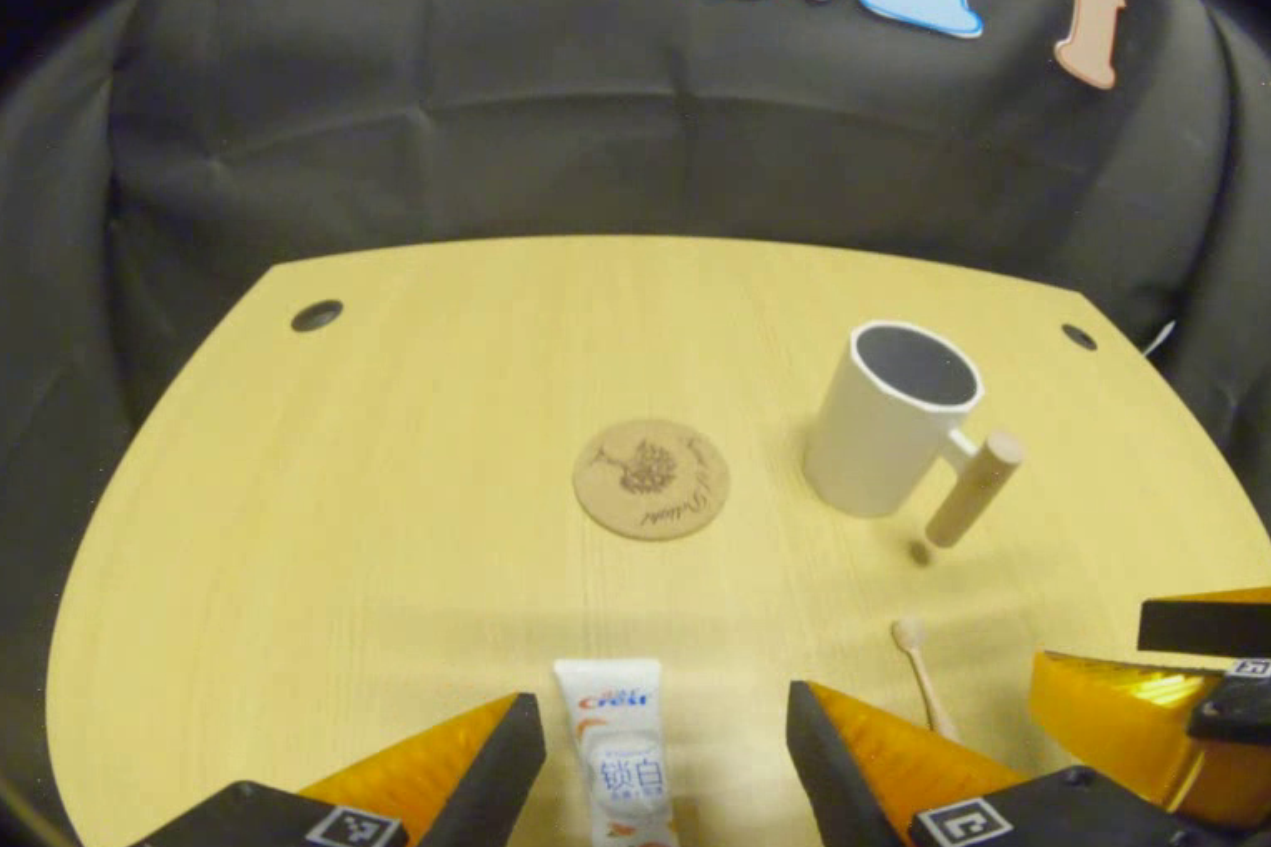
Of the cup and the round tan coaster, the one farther from the camera is the round tan coaster.
The round tan coaster is roughly 3.6 inches across.
The actual distance between the cup seen at (892, 448) and the round tan coaster seen at (649, 476) is close to 5.4 inches.
